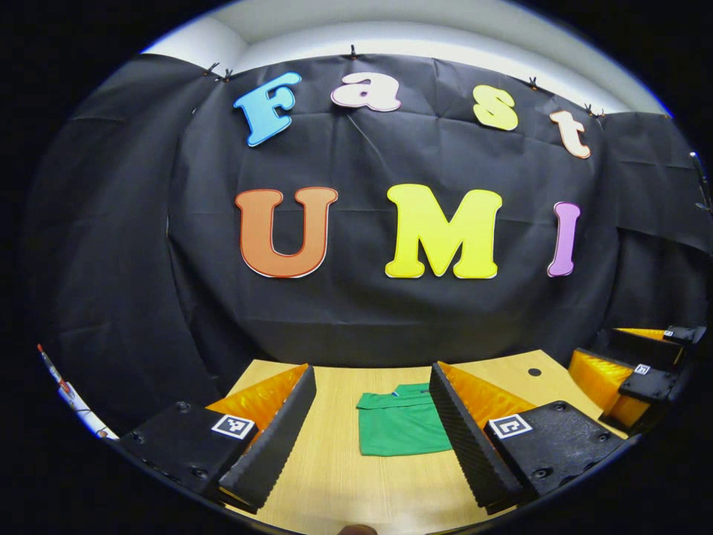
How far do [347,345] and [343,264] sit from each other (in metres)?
0.279

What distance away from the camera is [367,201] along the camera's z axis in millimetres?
646

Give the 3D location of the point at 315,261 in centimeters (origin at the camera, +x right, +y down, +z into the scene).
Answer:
(-11.8, -2.1, 67.2)

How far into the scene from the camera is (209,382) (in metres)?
0.728

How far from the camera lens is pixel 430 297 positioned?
2.165ft

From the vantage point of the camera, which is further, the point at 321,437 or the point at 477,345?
the point at 477,345

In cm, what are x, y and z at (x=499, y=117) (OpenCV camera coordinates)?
(48.6, -61.8, 56.4)

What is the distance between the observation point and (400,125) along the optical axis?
1.989ft

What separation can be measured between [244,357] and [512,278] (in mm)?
962

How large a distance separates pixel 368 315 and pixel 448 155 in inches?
23.68

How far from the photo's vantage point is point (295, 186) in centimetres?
65.2

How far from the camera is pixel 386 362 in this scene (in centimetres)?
69.2

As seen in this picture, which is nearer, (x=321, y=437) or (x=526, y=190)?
(x=321, y=437)

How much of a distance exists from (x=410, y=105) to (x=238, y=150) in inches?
22.93

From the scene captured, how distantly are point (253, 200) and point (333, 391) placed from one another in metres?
0.687

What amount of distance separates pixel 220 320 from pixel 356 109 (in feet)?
2.948

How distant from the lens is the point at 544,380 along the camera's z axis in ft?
1.689

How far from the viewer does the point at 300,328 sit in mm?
695

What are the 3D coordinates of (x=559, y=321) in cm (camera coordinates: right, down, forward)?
(76.9, 23.2, 63.9)

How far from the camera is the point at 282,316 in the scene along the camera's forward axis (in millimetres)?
695
